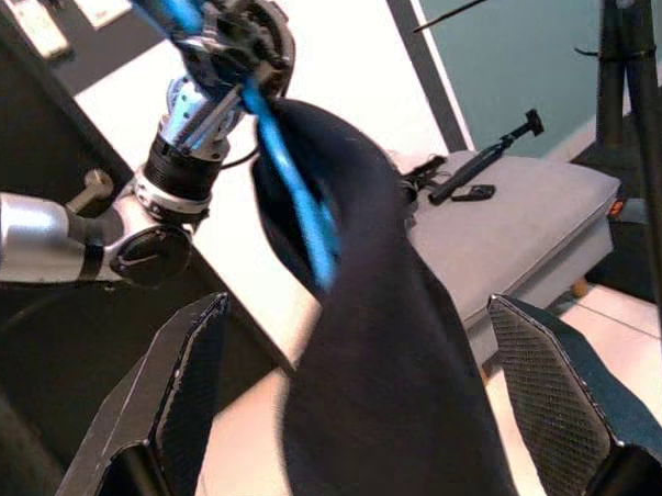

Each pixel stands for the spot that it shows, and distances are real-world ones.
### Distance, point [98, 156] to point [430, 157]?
0.857m

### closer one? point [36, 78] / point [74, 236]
Point [74, 236]

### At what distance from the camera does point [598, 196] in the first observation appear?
0.904m

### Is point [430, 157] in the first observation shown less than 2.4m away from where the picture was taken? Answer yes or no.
Yes

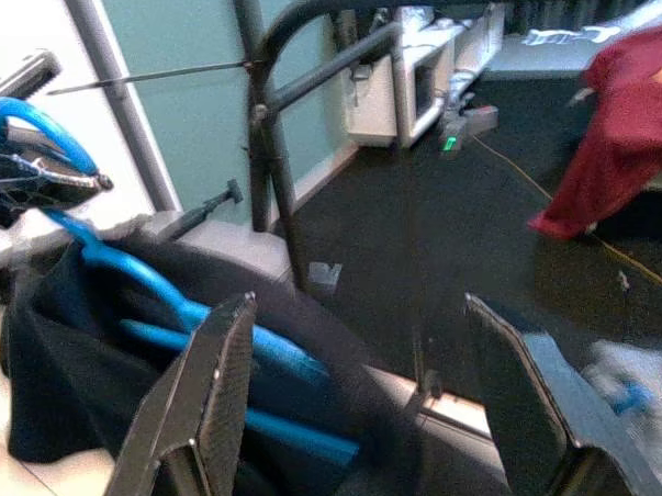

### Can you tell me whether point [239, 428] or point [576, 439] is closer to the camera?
Point [576, 439]

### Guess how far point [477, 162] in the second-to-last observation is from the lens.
1.115m

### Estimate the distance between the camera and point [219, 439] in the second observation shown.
0.075m

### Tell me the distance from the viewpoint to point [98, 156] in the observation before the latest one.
0.970m

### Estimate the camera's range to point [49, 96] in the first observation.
0.913m

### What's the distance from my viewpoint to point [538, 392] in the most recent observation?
0.076m

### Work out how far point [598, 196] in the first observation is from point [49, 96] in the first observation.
1.148m

